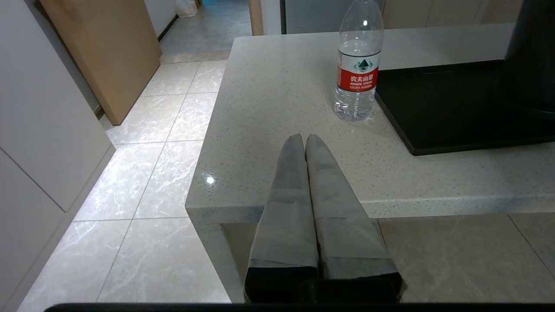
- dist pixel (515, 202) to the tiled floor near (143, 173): 180 cm
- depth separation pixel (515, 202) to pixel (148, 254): 95 cm
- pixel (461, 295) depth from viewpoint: 104 cm
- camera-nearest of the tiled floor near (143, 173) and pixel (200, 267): pixel (200, 267)
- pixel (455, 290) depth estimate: 106 cm
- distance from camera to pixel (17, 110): 123 cm
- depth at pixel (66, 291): 122 cm
